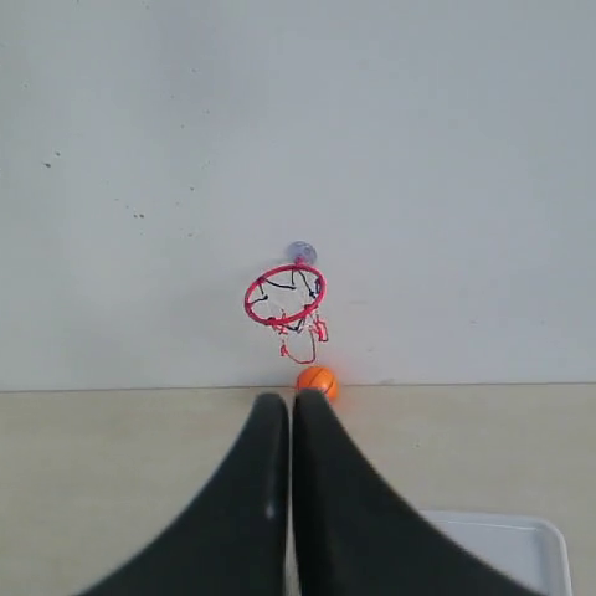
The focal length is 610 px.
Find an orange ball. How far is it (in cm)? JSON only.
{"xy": [317, 381], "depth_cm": 86.2}
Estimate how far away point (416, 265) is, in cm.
75.6
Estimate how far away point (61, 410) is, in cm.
105.4
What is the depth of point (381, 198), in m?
0.715
